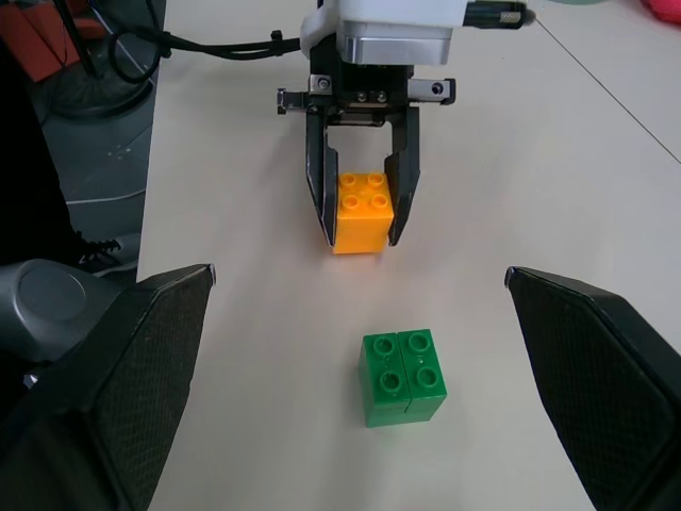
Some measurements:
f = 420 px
(1) For the log: distance between pixel x=292, y=234 and the green cube at x=404, y=375?
Solution: 12.0 cm
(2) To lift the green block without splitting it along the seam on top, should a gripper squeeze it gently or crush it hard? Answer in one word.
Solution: Gently
(3) which one is more distant the green cube at x=404, y=375 or the yellow-orange cube at x=363, y=209
Solution: the yellow-orange cube
(4) Pixel x=262, y=324 is how far from the camera?
Solution: 22.2 cm
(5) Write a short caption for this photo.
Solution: Robot gripper holding an orange toy brick
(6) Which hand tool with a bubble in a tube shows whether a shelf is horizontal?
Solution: A spirit level
(7) Please estimate how far pixel x=262, y=324 lies from the yellow-orange cube at x=363, y=209.
Solution: 8.0 cm
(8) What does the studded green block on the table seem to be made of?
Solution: Hard, shiny plastic
